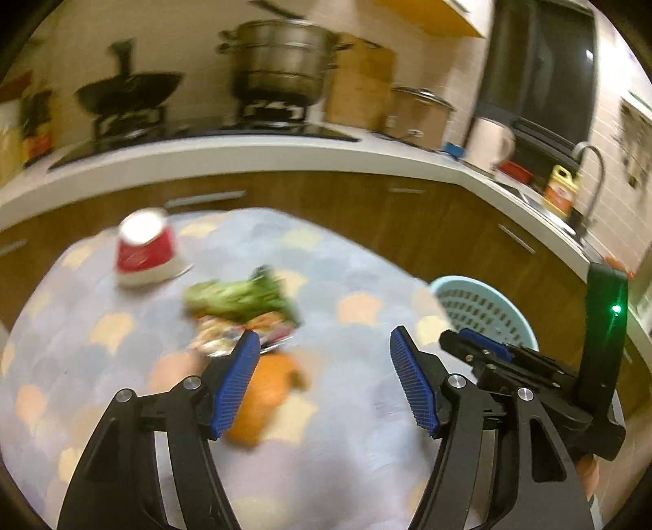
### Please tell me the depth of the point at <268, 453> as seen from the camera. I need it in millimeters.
approximately 143 millimeters

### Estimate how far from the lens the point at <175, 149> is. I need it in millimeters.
approximately 308 millimeters

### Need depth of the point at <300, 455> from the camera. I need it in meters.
approximately 0.147 meters

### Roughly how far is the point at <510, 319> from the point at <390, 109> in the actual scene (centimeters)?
approximately 87.7 centimeters

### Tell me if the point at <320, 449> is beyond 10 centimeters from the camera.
yes

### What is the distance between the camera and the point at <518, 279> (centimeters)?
approximately 58.7 centimeters

